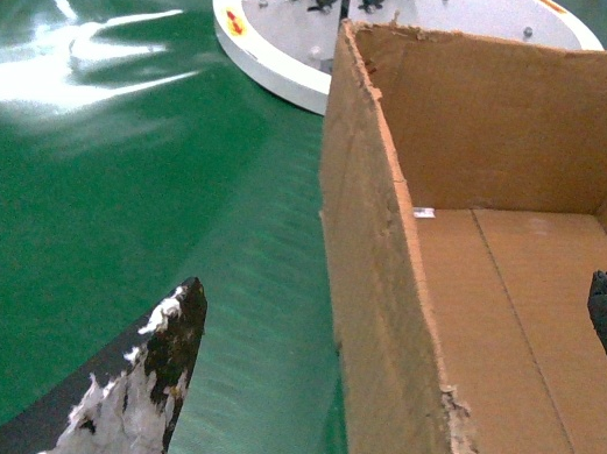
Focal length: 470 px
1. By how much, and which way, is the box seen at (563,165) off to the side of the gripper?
The left/right gap between the gripper fingers and the box seen at (563,165) measures 19.1 centimetres right.
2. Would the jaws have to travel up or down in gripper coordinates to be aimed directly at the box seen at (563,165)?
In the end effector's frame, pointing straight at the box seen at (563,165) requires the gripper to move down.
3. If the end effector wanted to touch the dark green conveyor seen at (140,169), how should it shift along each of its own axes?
The hand-frame displacement from the fingertips to the dark green conveyor seen at (140,169) is 22.9 centimetres left, 15.5 centimetres down and 34.1 centimetres forward.
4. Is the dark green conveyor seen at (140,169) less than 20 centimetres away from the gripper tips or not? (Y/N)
N
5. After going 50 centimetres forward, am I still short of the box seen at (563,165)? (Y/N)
N
